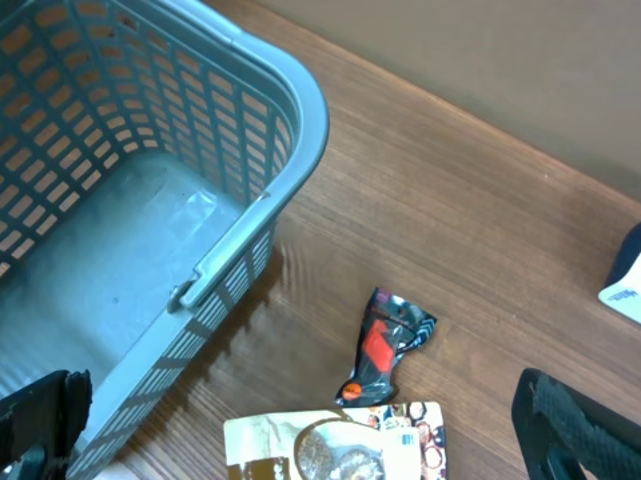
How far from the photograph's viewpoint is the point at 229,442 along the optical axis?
45.8 cm

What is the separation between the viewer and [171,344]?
0.840 ft

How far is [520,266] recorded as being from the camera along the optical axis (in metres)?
0.557

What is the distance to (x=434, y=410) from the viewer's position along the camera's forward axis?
0.470 meters

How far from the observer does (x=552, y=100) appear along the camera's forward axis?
564mm

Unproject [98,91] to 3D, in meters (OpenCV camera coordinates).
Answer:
(-0.240, -0.161, 0.454)

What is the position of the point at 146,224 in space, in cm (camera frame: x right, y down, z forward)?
(-21.7, -1.9, 52.7)

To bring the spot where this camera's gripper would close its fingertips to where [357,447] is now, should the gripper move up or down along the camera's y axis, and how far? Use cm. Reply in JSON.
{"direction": "down", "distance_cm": 18.5}

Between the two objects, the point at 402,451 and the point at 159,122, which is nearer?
the point at 402,451

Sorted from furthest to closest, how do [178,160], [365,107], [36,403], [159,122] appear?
[365,107]
[178,160]
[159,122]
[36,403]

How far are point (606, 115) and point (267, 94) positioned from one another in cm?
45.2

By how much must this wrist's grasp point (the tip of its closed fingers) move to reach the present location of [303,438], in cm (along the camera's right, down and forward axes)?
(-1.2, 17.8, 36.6)

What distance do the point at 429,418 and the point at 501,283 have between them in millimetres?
192

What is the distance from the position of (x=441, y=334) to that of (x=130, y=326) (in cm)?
36.3

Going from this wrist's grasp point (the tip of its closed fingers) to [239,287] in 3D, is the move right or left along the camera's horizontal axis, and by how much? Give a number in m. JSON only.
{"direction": "left", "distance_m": 0.073}

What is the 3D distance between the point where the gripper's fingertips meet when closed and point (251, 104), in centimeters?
28.6

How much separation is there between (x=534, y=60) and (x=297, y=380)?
0.474 meters

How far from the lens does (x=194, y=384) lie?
1.597 ft

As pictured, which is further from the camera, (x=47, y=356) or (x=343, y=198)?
(x=343, y=198)

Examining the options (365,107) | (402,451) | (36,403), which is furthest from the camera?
(365,107)

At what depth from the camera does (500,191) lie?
59.2 cm

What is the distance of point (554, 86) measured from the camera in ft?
1.786

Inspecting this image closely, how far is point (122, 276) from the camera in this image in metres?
0.503

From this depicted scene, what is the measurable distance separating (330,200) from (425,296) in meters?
0.171

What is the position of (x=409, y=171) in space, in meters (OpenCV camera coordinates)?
(0.119, -0.093, 0.595)

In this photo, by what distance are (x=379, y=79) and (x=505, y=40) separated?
17.8 centimetres

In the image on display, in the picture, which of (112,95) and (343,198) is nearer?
(112,95)
